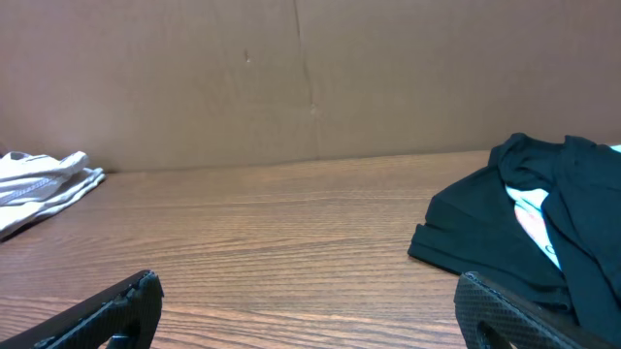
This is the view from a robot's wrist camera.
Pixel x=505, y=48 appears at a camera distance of 0.489 metres.
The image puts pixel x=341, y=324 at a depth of 0.296 metres.
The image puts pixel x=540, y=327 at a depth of 0.062 metres.
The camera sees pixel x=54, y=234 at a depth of 0.540 metres.
